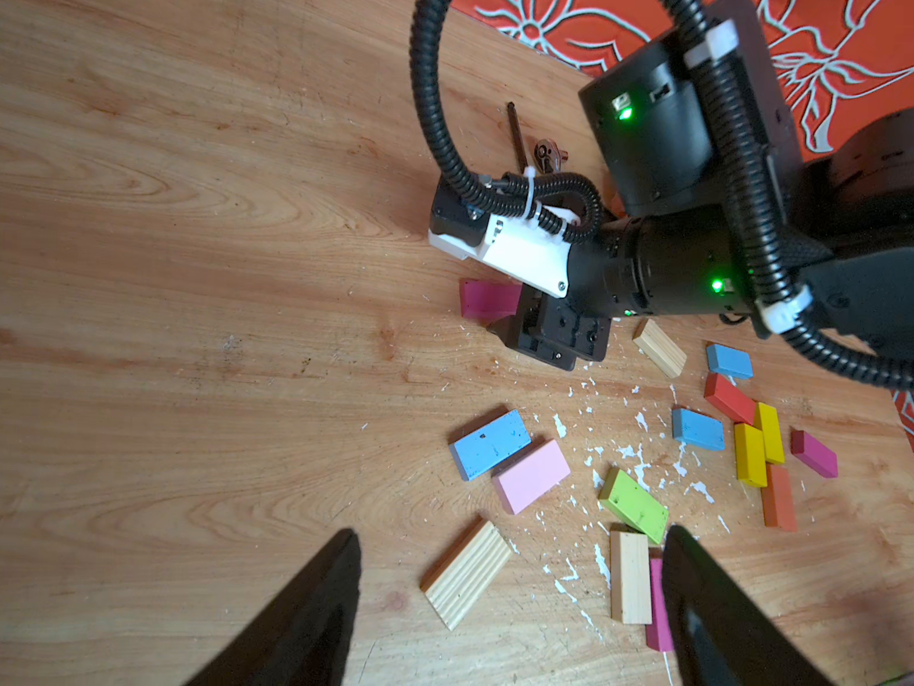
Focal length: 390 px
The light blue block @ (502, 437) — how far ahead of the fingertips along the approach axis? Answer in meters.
0.177
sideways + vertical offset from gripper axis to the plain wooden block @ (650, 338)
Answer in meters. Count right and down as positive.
[0.149, 0.112]
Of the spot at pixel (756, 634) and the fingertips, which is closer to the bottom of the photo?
the spot at pixel (756, 634)
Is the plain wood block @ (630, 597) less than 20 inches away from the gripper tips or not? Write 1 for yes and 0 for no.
1
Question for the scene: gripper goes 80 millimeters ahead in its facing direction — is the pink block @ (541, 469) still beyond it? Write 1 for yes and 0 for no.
1
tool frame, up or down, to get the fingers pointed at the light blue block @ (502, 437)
down
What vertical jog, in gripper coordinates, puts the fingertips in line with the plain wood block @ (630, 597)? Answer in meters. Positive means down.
0.230
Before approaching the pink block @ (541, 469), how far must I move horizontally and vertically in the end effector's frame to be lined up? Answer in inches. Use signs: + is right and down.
[1.0, 5.9]
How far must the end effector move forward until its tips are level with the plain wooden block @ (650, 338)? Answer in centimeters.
30.5
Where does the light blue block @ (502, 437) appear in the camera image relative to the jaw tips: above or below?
above
